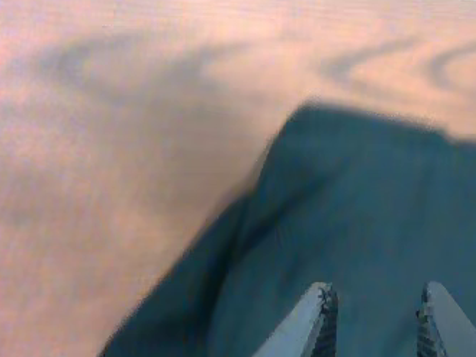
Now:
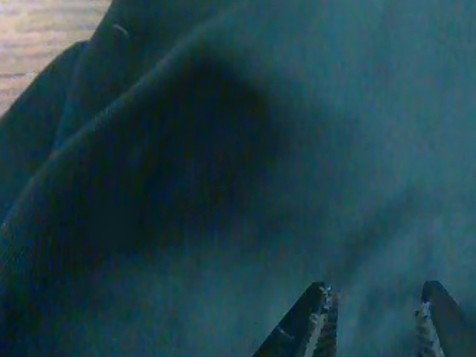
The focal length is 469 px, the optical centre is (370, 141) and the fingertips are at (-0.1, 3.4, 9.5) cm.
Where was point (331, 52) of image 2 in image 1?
[389, 198]
